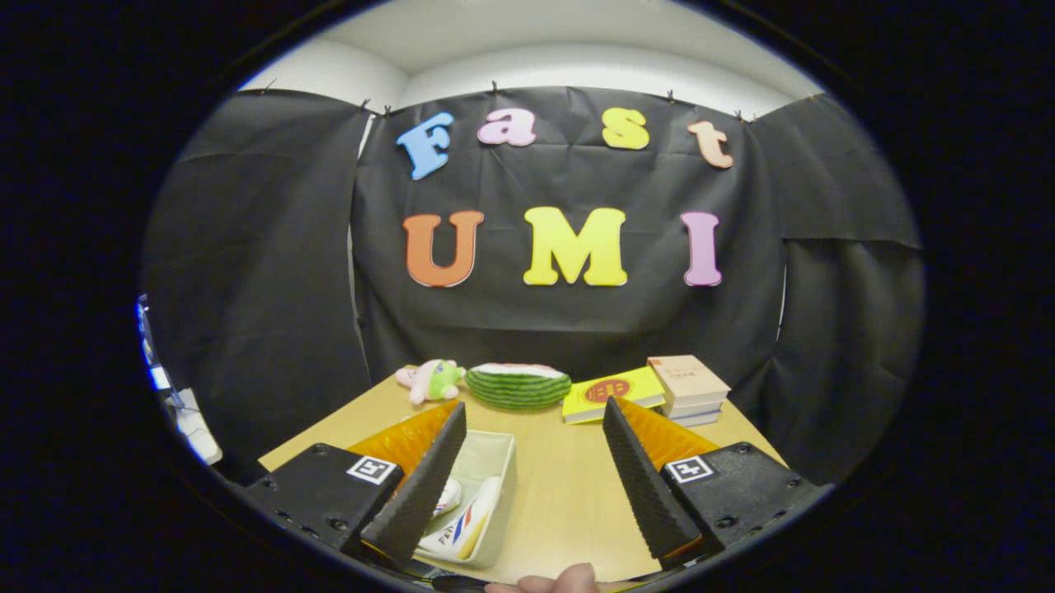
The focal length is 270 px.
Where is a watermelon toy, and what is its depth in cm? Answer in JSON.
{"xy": [511, 385], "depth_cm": 65.1}
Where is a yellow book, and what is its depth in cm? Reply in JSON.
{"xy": [635, 385], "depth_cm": 64.1}
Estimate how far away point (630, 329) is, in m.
0.895
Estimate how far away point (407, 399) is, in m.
0.700
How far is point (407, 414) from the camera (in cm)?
61.8
